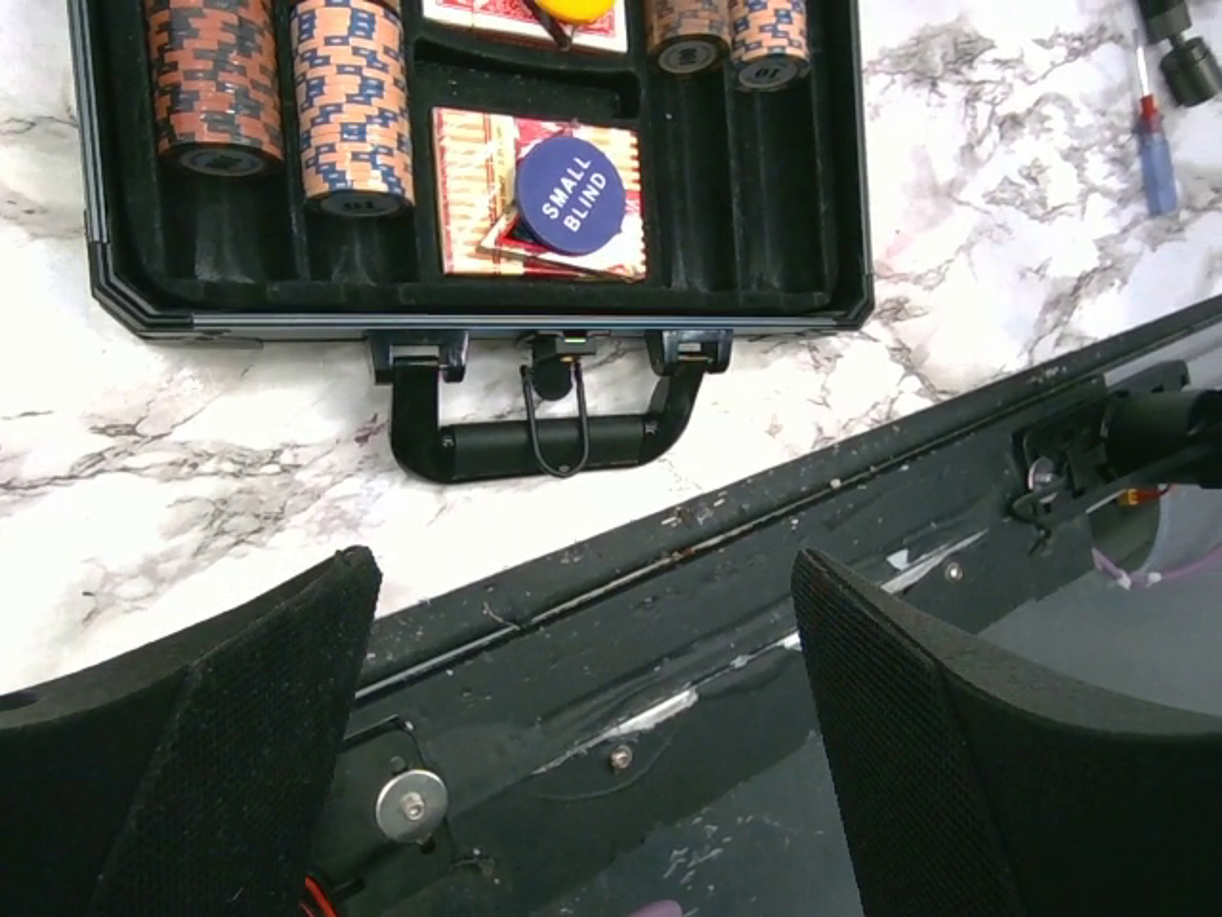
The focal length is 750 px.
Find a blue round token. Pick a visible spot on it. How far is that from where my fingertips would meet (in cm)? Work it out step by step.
Where the fingertips would meet: pixel (583, 562), depth ≈ 14.9 cm
Blue round token: pixel (569, 191), depth ≈ 30.2 cm
Forward = object depth - fingertip depth = 30.2 - 14.9 = 15.3 cm
Right of the fingertips ≈ -1.2 cm
Down from the fingertips ≈ -13.0 cm
Total distance = √(forward² + right² + down²) = √(15.3² + (-1.2)² + (-13.0)²) = 20.1 cm
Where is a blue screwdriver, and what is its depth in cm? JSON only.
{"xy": [1152, 142], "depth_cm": 54.3}
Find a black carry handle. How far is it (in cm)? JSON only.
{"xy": [527, 447], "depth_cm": 31.9}
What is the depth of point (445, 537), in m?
0.326
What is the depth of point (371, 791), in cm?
30.7
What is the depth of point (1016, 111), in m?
0.487
